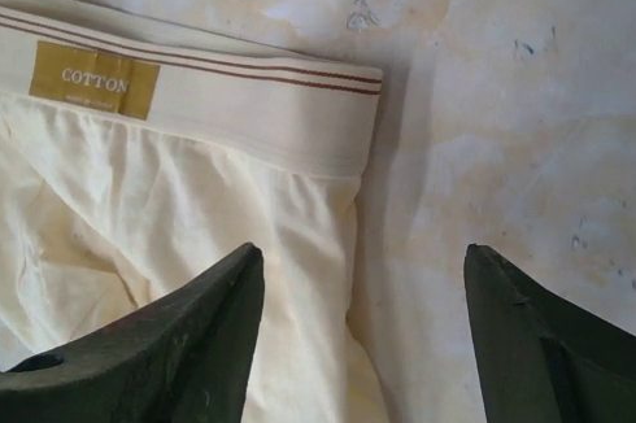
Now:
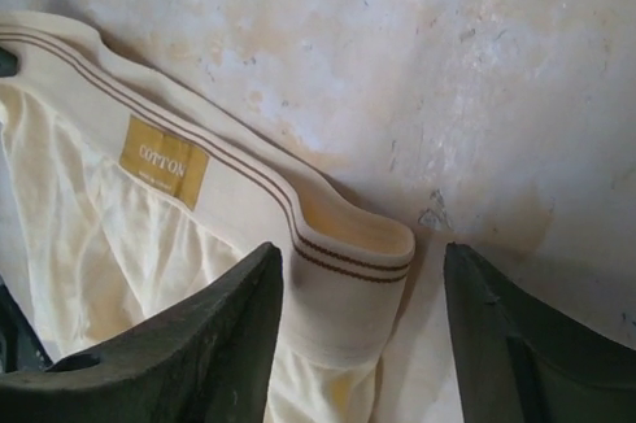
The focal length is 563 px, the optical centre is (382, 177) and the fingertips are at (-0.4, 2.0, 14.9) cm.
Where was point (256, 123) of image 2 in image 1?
out of view
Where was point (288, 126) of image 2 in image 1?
out of view
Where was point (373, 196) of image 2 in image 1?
[305, 19]
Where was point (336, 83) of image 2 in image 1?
out of view
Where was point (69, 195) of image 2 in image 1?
out of view
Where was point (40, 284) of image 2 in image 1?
out of view
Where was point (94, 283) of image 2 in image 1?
[36, 215]
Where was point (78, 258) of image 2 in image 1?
[6, 200]
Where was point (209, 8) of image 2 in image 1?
out of view
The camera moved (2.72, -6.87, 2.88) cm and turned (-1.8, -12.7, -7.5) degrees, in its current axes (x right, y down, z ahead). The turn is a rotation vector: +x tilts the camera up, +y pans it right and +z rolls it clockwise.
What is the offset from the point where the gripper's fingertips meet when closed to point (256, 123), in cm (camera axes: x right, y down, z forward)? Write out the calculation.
Same point in image 1: out of view, so can't triangulate
Depth by eye ≈ 20.2 cm
Right of the camera = (x - centre x) * depth / focal length = (256 - 382) * 20.2 / 563 = -4.5 cm
Down from the camera = (y - centre y) * depth / focal length = (123 - 177) * 20.2 / 563 = -1.9 cm
From the fingertips = (right, down, depth) - fingertips = (-4.5, -1.9, 20.2) - (-0.4, 2.0, 14.9) = (-4.1, -3.9, 5.3) cm
If I closed now, would that point be between the fingertips? no
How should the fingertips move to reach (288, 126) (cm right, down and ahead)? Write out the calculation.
Same point in image 1: out of view, so can't triangulate
Depth by eye ≈ 19.0 cm
Right of the camera = (x - centre x) * depth / focal length = (288 - 382) * 19.0 / 563 = -3.2 cm
Down from the camera = (y - centre y) * depth / focal length = (126 - 177) * 19.0 / 563 = -1.7 cm
From the fingertips = (right, down, depth) - fingertips = (-3.2, -1.7, 19.0) - (-0.4, 2.0, 14.9) = (-2.8, -3.7, 4.1) cm
If I closed now, would that point be between the fingertips? no
